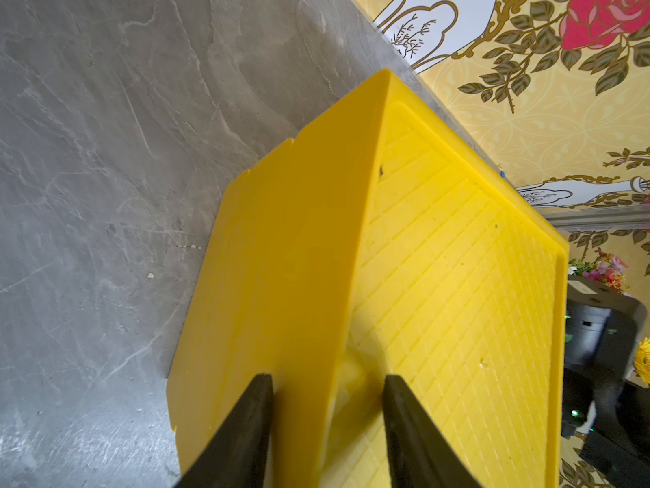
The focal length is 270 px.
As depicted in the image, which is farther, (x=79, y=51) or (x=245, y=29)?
(x=245, y=29)

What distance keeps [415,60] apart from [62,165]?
19.87 inches

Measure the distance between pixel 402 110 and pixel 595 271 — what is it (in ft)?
2.147

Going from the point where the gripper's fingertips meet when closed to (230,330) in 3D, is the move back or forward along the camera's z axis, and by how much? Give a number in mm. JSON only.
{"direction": "forward", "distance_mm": 54}

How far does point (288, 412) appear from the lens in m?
0.089

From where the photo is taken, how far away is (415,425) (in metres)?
0.071

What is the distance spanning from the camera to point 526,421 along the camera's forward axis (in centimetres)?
15.7

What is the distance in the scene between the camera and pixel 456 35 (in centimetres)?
41.4

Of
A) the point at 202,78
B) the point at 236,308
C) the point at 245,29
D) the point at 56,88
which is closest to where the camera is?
the point at 236,308

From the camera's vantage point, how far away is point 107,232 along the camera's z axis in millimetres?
224

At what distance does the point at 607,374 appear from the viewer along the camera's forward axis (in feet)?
0.716

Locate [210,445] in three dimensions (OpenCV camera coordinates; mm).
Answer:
(-28, 46, 68)

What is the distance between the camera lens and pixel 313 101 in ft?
1.122

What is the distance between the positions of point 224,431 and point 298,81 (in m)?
0.349

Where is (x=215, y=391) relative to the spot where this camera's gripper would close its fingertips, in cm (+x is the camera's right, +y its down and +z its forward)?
(-5.7, 2.4, 4.7)

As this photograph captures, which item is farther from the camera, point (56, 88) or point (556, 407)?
point (56, 88)

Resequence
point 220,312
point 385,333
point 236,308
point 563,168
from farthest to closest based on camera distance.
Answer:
point 563,168, point 220,312, point 236,308, point 385,333

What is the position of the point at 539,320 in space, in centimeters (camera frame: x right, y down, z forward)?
(13.5, 4.5, 17.4)

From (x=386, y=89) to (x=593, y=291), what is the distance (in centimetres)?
26.1

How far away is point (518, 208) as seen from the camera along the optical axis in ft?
0.515

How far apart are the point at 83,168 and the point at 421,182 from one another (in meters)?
0.259

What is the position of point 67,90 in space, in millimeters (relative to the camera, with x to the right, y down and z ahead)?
(-204, -114, 211)

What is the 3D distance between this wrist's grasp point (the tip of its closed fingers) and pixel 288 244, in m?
0.057

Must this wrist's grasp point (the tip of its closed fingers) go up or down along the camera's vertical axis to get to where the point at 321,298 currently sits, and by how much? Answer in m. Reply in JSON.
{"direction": "up", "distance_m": 0.031}

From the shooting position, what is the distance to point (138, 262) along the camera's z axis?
0.237 meters

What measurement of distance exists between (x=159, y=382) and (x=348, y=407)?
233 mm

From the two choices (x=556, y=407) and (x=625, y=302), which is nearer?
(x=556, y=407)
